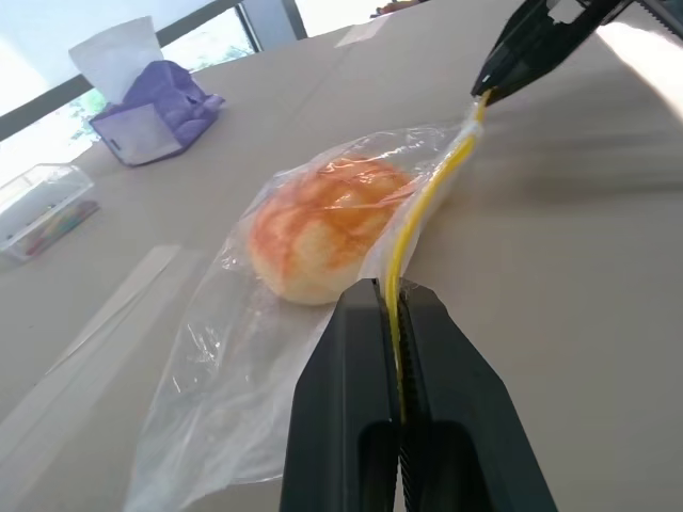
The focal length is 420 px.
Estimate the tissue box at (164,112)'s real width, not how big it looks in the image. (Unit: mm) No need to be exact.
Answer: 82mm
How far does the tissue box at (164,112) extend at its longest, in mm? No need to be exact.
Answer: 124mm
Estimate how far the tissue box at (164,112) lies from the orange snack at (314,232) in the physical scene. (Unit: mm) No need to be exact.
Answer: 326mm
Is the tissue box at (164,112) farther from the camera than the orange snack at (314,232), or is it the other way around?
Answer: the tissue box
